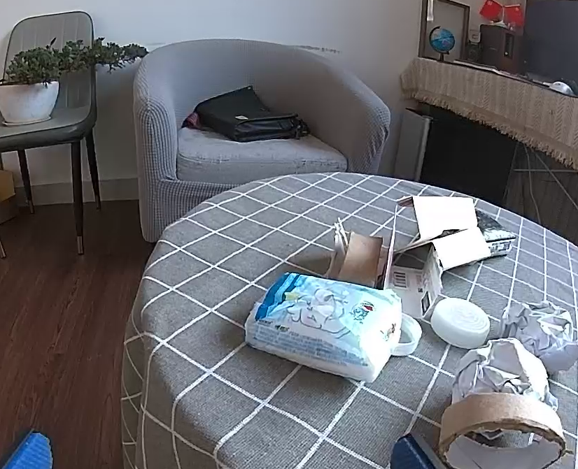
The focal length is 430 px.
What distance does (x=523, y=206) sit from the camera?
1670mm

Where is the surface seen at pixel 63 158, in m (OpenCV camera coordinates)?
(-0.913, -0.351, 1.599)

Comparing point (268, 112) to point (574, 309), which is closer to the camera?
point (574, 309)

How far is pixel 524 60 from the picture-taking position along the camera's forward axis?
1.593 m

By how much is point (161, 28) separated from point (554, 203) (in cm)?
164.9

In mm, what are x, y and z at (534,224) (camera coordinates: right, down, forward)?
(313, -27, 486)

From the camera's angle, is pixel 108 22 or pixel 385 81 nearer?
pixel 108 22

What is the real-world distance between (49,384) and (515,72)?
2033 mm

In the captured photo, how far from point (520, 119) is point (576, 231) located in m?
0.539

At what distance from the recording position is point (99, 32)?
56.49 inches

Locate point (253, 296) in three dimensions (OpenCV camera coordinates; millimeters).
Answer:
(-22, 39, 265)

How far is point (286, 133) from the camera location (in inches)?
53.26

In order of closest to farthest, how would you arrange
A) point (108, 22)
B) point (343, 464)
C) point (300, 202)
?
point (343, 464) → point (300, 202) → point (108, 22)

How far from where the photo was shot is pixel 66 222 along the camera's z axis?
4.970 feet

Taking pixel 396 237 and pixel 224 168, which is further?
pixel 224 168

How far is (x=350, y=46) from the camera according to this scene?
1.674m

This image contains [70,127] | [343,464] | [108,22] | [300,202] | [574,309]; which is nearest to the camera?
[343,464]

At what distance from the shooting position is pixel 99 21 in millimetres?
1415

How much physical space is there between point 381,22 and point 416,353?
68.73 inches

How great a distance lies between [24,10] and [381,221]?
1683 mm

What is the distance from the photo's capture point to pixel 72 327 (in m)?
0.969

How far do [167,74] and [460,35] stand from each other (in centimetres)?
130.4

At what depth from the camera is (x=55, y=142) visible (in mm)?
1154
